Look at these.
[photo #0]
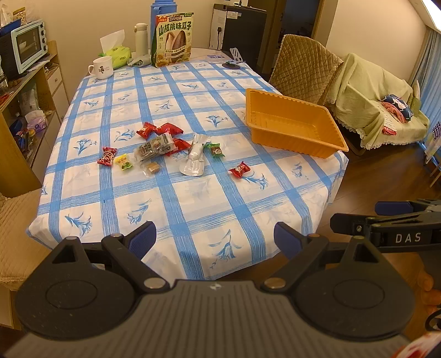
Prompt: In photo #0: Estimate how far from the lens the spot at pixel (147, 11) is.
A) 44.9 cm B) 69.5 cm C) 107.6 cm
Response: C

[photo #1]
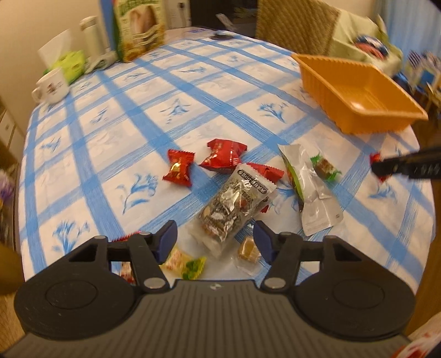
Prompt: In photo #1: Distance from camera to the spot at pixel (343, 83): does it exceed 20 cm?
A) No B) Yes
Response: B

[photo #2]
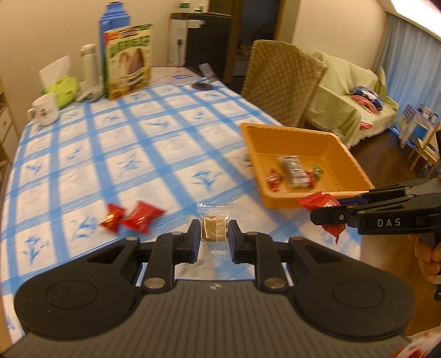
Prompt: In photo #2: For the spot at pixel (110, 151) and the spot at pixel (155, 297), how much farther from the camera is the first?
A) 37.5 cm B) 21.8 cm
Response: A

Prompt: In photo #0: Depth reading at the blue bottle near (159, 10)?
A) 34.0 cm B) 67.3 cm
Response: B

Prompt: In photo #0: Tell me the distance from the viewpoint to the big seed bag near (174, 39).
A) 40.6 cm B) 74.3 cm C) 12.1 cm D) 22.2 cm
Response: B

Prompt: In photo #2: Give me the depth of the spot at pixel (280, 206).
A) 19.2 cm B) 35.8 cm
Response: B

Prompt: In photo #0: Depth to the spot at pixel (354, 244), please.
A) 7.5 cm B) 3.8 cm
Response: A

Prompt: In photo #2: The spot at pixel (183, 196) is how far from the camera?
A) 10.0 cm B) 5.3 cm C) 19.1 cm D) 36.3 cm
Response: D

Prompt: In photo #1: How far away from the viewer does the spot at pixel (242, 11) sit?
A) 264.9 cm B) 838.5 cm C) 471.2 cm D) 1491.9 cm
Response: A

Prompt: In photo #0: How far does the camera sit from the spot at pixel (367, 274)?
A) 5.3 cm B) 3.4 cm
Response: A

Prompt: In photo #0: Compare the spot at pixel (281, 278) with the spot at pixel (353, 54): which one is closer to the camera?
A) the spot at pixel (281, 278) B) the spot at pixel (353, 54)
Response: A

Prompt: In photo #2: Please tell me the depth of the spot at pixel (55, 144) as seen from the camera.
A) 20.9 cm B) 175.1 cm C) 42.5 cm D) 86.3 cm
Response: C

